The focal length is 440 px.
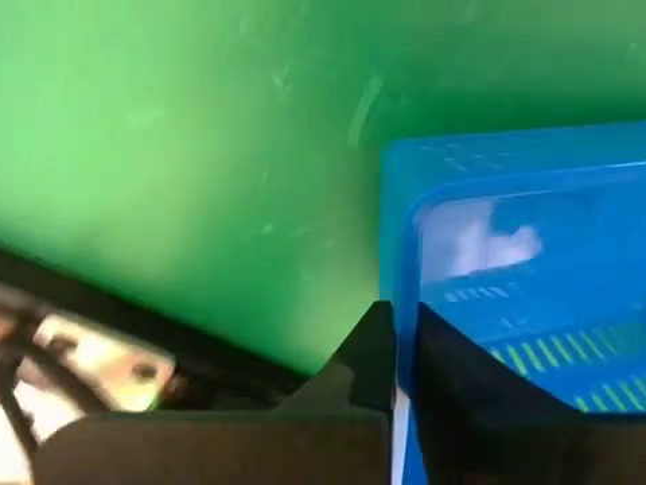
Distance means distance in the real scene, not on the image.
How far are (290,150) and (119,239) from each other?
7.3 cm

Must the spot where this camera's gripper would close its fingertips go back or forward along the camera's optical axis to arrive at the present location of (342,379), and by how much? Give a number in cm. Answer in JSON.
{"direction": "back", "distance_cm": 4.2}

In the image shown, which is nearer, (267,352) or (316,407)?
(316,407)

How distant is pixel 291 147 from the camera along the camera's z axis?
5.72 inches

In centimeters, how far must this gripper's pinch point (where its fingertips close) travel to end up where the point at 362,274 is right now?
6.8

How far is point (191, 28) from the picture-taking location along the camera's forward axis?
0.413 feet

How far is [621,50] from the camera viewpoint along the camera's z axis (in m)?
0.127

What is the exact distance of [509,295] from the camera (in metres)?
0.177

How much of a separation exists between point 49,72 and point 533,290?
0.613 ft

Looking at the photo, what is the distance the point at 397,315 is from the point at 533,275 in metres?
0.111

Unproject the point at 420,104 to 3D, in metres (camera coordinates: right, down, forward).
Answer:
(0.031, -0.044, 0.137)

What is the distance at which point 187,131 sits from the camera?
5.62 inches

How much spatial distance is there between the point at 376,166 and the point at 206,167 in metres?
0.057

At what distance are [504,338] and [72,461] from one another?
0.181m

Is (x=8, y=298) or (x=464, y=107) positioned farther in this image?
(x=8, y=298)

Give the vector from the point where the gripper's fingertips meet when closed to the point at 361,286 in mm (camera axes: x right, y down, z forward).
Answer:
(-4, -2, 72)

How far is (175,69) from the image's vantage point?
132 mm

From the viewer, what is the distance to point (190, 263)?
0.565 ft

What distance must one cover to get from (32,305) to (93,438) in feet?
0.489

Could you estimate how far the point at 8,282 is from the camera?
159 mm

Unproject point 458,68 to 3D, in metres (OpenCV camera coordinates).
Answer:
(0.041, -0.053, 0.130)

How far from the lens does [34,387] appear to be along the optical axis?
0.167 metres

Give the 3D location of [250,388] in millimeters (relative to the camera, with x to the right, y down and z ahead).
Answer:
(-30, 62, 189)

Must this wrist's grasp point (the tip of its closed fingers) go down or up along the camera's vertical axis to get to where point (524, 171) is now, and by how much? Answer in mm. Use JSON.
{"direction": "up", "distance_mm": 35}

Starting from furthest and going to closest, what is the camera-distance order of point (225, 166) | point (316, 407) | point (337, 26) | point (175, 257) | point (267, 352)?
1. point (267, 352)
2. point (175, 257)
3. point (225, 166)
4. point (337, 26)
5. point (316, 407)

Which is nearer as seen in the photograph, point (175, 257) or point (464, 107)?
point (464, 107)

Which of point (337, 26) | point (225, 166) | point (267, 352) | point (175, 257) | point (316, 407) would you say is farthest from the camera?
point (267, 352)
